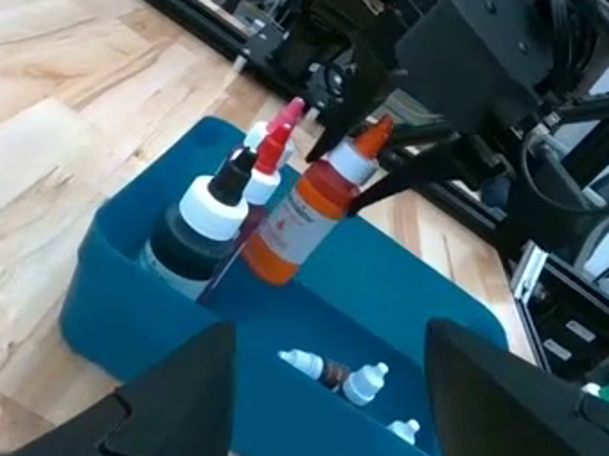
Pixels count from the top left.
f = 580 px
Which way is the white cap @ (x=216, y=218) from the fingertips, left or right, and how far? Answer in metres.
Taken left-right from the claw, the white cap @ (x=216, y=218) is located 0.038 metres to the left.
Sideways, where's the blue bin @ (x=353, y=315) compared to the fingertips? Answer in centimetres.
The lateral move that lines the hand up with the blue bin @ (x=353, y=315) is 4.2 centimetres to the right.
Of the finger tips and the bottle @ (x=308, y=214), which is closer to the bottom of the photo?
The finger tips are closer to the bottom edge than the bottle @ (x=308, y=214).
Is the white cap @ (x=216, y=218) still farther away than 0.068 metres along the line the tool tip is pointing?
yes
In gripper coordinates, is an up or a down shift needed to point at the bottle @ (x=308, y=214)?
In the gripper's frame, the vertical direction toward the bottle @ (x=308, y=214) is down.
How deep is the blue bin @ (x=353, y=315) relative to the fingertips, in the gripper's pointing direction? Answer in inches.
To be level with the blue bin @ (x=353, y=315), the gripper must still advance 11.8 inches.
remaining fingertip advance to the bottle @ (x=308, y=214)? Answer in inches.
Only counting the approach direction, the bottle @ (x=308, y=214) is forward of the fingertip plane by 8.7 inches.
